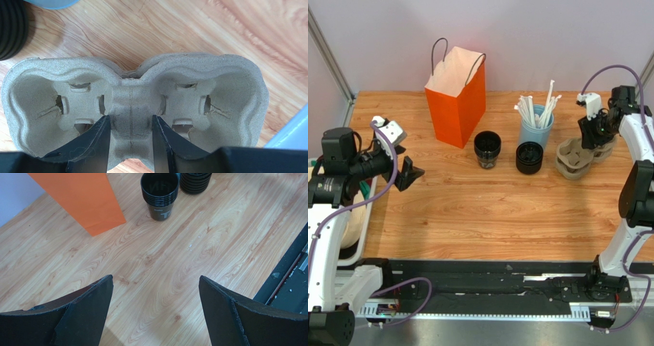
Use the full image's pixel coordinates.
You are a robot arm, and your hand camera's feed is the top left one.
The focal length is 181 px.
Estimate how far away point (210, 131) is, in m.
0.18
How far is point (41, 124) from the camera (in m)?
0.17
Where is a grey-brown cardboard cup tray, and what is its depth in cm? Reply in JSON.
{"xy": [37, 96], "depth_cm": 16.6}
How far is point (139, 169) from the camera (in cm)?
29.3
